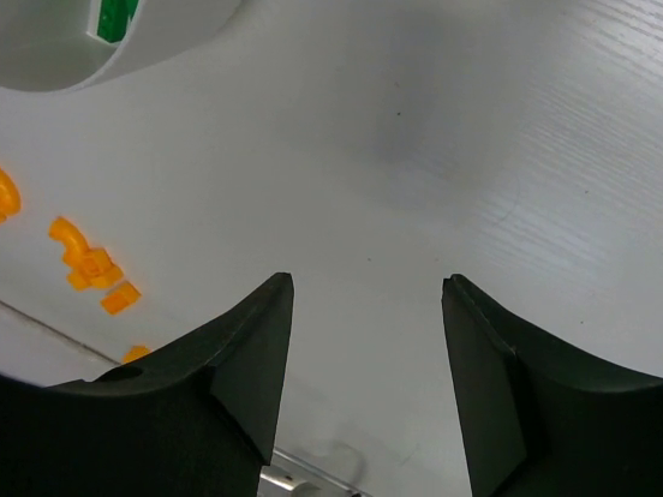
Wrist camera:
[request] Reading across the image the way English is read, which one comes earlier, the curved orange lego located at (4, 203) or the small orange lego located at (124, 295)?
[1] the small orange lego
[2] the curved orange lego
[reply] [2]
[request] Swiping the curved orange lego located at (4, 203) toward the gripper: left or right, from the camera's view?
[1] right
[2] left
[reply] [1]
[request] Which of left or right would make the claim 'the small orange lego located at (124, 295) isn't on the gripper's ___' the truth, judging by the camera view?
[1] right
[2] left
[reply] [1]
